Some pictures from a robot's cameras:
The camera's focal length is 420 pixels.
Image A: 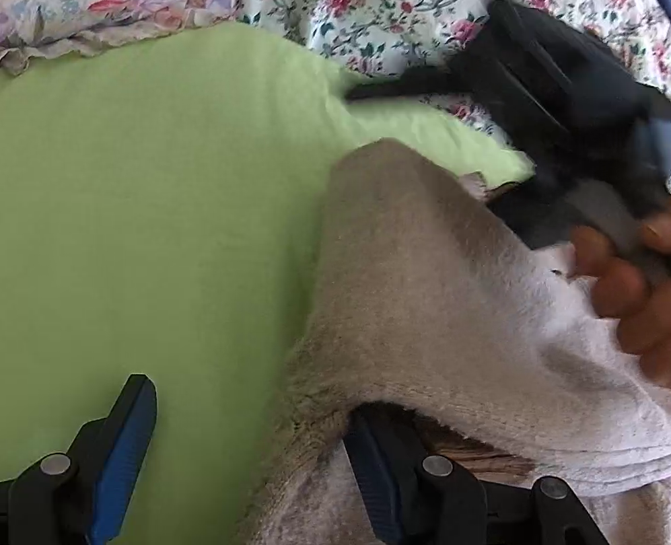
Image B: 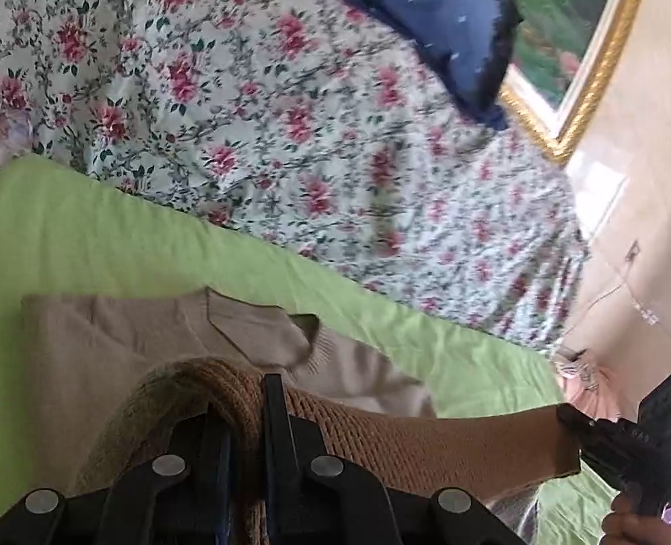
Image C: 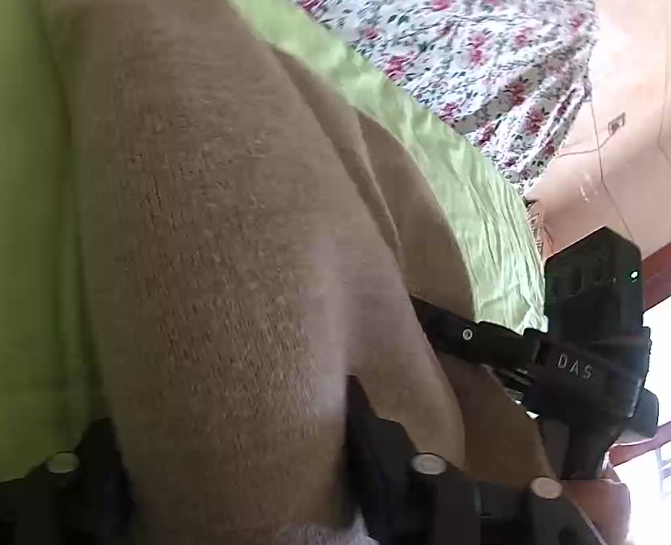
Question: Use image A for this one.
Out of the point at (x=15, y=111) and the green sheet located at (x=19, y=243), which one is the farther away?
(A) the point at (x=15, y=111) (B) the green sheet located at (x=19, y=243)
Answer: (A)

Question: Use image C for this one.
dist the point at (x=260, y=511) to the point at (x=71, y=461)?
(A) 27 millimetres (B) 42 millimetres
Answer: (B)

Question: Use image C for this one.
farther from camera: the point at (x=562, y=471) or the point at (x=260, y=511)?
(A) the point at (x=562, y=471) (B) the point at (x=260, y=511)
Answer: (A)

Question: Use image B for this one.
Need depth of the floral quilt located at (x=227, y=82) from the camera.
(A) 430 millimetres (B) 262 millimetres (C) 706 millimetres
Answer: (A)

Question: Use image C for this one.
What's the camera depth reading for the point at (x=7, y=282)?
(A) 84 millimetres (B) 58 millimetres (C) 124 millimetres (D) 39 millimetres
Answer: (A)

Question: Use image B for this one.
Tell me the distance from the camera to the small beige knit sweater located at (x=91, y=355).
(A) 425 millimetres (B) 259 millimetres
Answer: (B)

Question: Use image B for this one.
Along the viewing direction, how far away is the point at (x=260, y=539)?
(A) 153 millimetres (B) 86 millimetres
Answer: (B)

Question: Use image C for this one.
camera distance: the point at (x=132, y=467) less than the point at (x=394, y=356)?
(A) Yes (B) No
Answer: (A)

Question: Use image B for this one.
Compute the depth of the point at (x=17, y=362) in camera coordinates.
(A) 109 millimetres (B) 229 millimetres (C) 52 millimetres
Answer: (B)

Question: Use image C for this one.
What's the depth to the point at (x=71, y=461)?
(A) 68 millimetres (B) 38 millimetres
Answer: (A)

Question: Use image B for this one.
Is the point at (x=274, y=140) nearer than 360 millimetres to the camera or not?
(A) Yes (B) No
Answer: (B)

